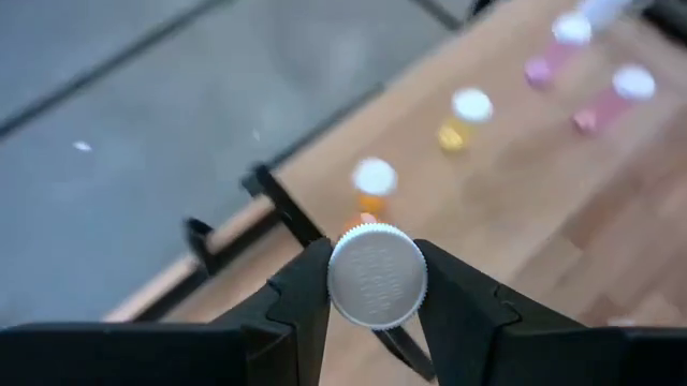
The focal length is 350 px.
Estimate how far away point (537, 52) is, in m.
0.342
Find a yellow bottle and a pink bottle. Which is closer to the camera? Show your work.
Yellow bottle: pixel (470, 103), depth ~ 26.1 cm
Pink bottle: pixel (633, 89), depth ~ 32.2 cm
Comparison: 26.1 < 32.2
Answer: yellow bottle
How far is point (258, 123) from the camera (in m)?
1.425
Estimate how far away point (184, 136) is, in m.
1.412
